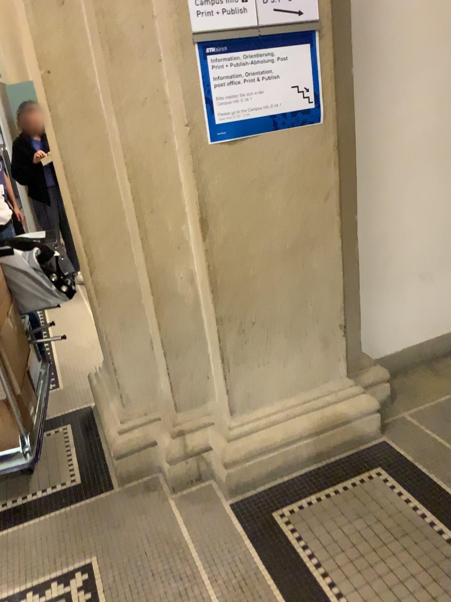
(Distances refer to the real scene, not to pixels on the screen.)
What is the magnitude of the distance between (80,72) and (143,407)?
1.28m

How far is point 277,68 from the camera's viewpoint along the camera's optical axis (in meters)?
1.59

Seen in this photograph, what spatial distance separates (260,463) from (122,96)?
1.41 meters

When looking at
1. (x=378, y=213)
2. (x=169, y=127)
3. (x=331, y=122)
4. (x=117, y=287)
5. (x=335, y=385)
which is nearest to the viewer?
(x=169, y=127)

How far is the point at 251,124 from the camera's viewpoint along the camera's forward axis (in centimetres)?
161

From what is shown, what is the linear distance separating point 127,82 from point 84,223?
1.68 ft

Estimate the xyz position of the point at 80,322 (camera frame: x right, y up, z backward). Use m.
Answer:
(-0.87, -0.14, -2.97)

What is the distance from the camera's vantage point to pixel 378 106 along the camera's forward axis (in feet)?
6.93

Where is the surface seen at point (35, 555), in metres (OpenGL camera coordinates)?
(-0.69, -0.92, -1.80)

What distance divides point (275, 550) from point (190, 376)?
0.69 m

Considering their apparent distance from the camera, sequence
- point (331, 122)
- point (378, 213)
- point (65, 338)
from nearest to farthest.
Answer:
point (331, 122)
point (378, 213)
point (65, 338)

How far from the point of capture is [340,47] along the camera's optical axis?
1.83 metres

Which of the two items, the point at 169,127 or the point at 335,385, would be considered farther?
the point at 335,385

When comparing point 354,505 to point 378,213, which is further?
point 378,213

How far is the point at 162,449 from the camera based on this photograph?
6.58ft

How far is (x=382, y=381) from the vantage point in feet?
7.67

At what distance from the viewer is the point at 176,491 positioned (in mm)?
1995

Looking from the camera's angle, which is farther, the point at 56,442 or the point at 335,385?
the point at 56,442

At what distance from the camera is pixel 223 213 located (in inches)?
66.2

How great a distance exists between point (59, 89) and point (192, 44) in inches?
19.2

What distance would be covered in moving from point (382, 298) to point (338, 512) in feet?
3.48

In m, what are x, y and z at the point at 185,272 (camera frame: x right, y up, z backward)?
(-0.15, 0.10, -1.84)

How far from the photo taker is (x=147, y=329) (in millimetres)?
1980
